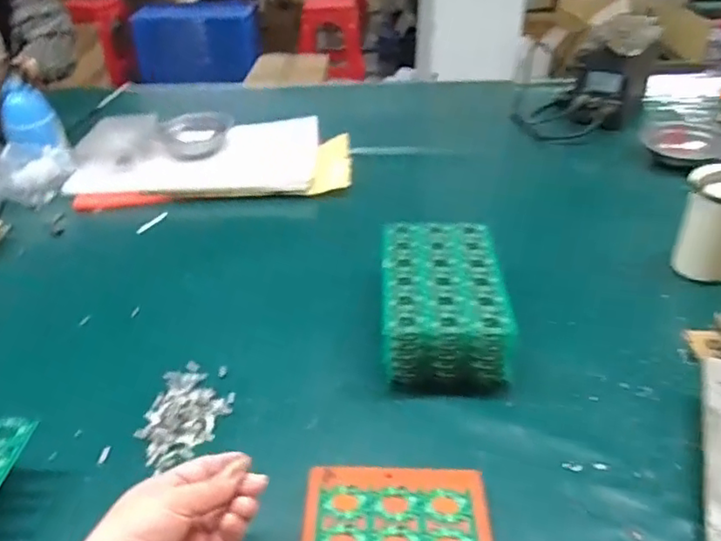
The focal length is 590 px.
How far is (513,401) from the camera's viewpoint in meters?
0.582

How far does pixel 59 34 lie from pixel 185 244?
108.8 centimetres

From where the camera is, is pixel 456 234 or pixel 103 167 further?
pixel 103 167

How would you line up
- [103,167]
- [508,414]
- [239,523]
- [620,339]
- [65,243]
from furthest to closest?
[103,167]
[65,243]
[620,339]
[508,414]
[239,523]

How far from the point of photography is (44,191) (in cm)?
96.6

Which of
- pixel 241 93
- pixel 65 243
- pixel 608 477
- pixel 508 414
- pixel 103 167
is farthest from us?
pixel 241 93

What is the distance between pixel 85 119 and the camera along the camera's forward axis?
1.284m

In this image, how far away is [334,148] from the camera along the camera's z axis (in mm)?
1010

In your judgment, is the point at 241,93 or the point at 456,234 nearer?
the point at 456,234

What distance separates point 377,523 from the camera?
45.3 cm

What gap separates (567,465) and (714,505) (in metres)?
0.108

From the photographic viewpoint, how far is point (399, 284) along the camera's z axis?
0.620m

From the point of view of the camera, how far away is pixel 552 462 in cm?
52.1

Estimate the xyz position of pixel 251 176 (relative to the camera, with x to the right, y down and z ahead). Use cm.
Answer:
(-20.1, -17.3, 108.2)

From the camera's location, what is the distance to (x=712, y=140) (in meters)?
1.017

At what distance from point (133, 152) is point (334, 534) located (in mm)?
768

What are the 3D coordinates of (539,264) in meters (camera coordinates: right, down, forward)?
(0.249, -0.008, 0.831)

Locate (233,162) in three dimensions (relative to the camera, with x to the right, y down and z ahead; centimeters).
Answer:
(-23.1, -19.5, 106.4)

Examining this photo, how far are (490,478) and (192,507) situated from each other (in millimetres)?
245

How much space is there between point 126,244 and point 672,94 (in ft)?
3.774

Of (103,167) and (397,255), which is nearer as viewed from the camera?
(397,255)

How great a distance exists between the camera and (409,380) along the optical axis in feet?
1.951

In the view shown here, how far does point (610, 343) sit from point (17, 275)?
0.744 metres
